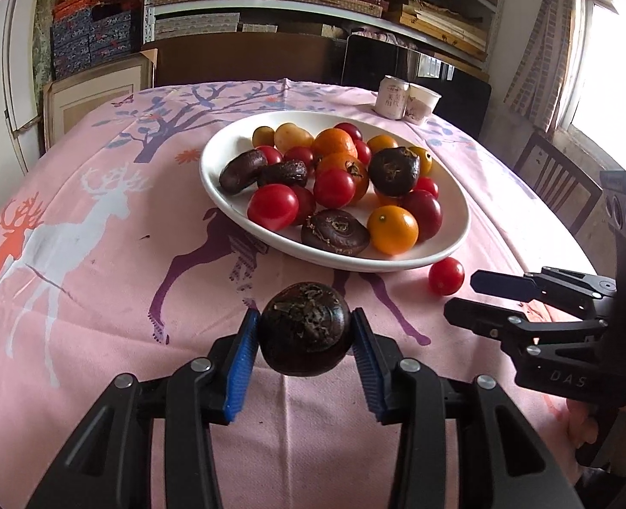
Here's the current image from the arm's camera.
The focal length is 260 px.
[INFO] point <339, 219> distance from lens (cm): 17.8
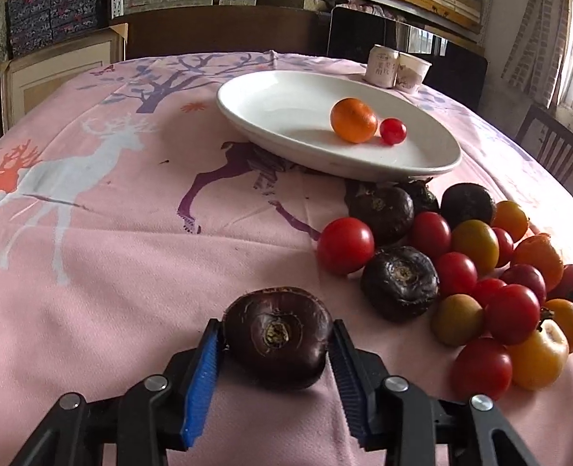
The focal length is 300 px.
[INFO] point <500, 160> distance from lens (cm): 36.0
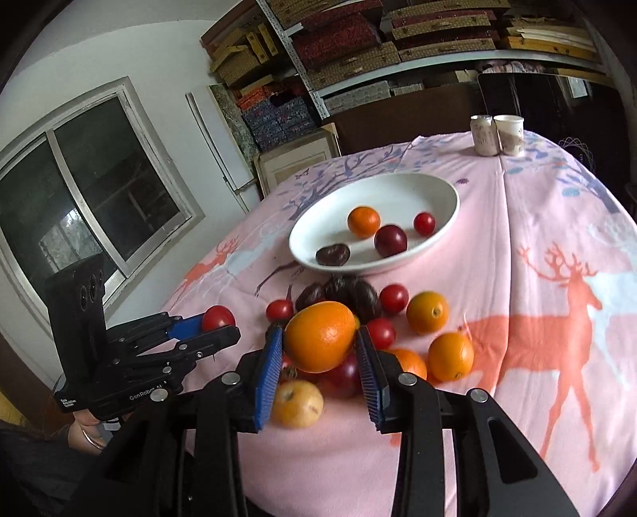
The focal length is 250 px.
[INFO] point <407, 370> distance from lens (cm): 14.4
